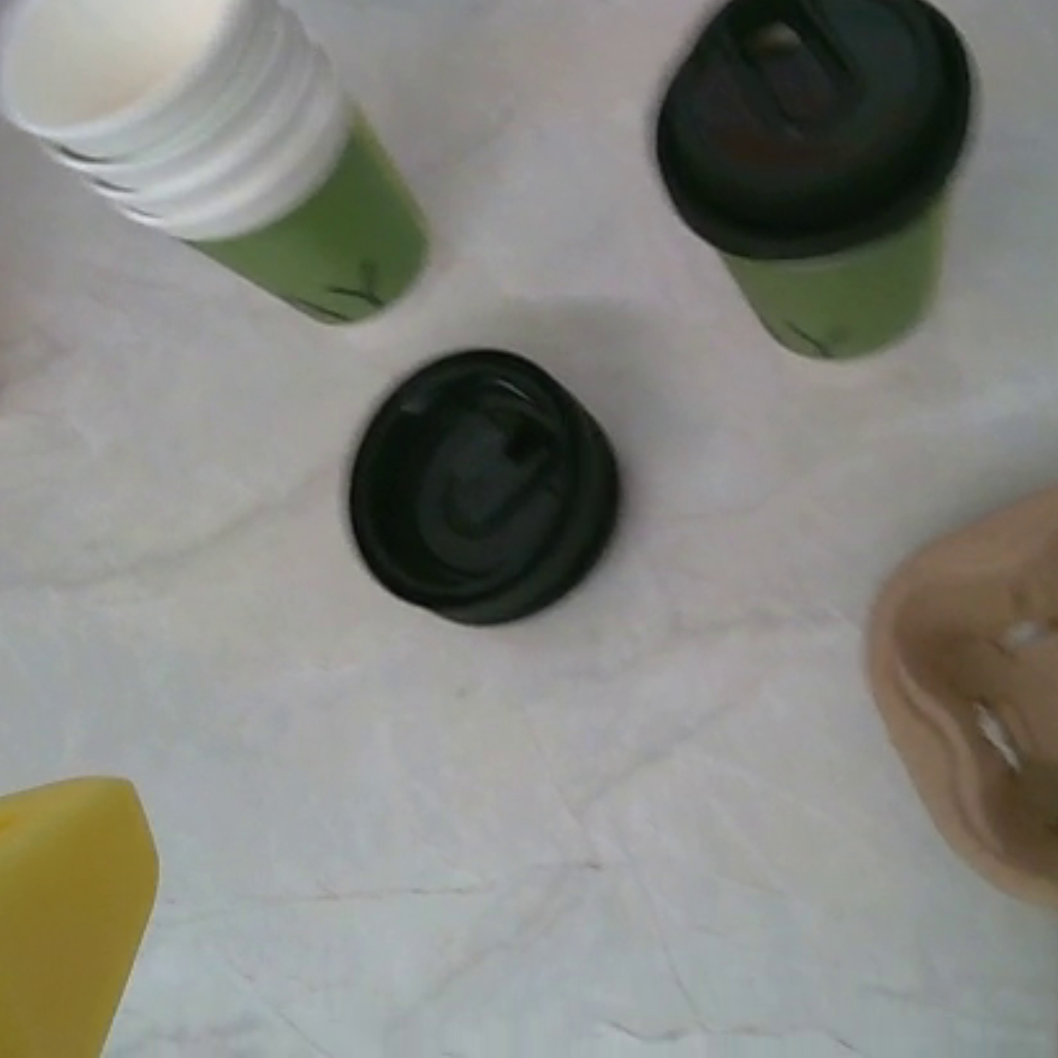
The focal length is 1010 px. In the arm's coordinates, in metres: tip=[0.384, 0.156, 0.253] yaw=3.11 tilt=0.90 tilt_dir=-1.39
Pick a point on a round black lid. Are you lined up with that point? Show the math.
Round black lid: pixel (815, 114)
Where the gripper would land if lowered straight down: (855, 867)
Offset right in the image ~ 0.016 m (as if seen from straight overhead; perspective puts the point's pixel left of the landing spot)
Offset up in the image ~ 0.180 m
Image right, in the arm's axes = (cos(yaw), sin(yaw)) = (cos(3.11), sin(3.11)) = (-1.000, 0.032)
Image up, in the arm's axes = (-sin(yaw), cos(yaw)) = (-0.032, -1.000)
Move = offset right * image right + offset up * image up = 0.016 * (-1.000, 0.032) + 0.180 * (-0.032, -1.000) = (-0.022, -0.179) m
New position = tip + move = (0.384, 0.156) + (-0.022, -0.179) = (0.362, -0.023) m
Length of the move = sqrt((-0.022)**2 + (-0.179)**2) = 0.180 m
Lined up (within 0.02 m)? 0.180 >= 0.02, so no
